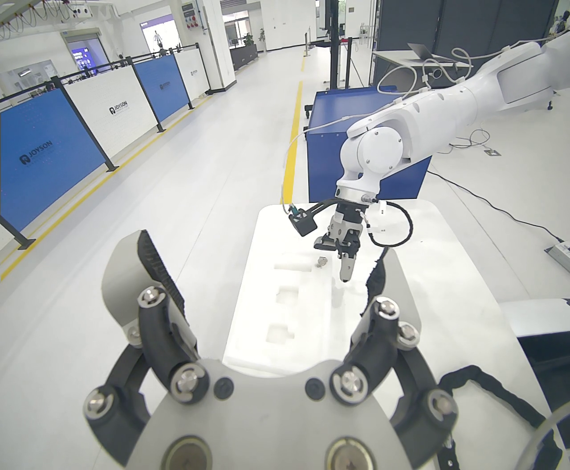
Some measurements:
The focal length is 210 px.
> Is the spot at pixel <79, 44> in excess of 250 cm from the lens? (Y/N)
Y
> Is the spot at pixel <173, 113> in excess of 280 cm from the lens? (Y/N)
Y
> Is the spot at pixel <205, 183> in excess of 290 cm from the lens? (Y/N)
N
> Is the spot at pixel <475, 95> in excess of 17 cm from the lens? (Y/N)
Y
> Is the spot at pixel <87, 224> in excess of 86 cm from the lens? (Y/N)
Y
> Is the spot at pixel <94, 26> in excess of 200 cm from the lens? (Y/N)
Y
